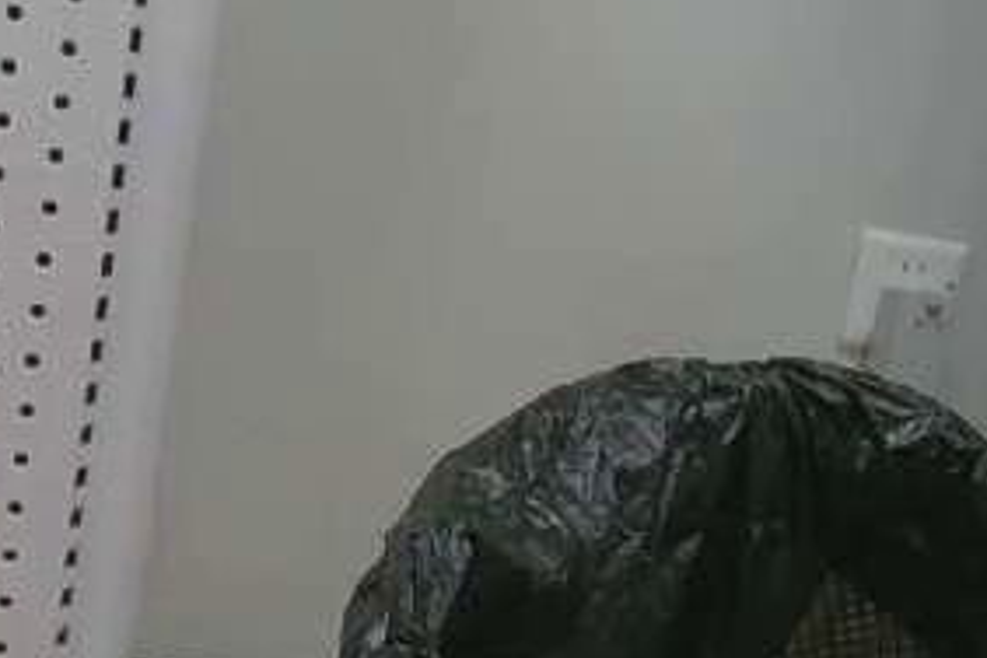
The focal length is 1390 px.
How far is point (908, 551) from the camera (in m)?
0.294
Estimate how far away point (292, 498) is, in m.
0.969
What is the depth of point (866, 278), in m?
0.981
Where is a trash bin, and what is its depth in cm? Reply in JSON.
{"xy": [771, 572], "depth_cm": 29.2}
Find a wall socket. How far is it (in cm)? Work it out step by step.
Pixel: (911, 267)
Edges: (853, 288), (955, 312)
Apparent size = √((955 - 853)² + (312 - 288)²) = 105 px
Real size ≈ 7.0 cm
Depth = focal length × real size / apparent size = 1390 × 7.0 / 105 = 92.7 cm
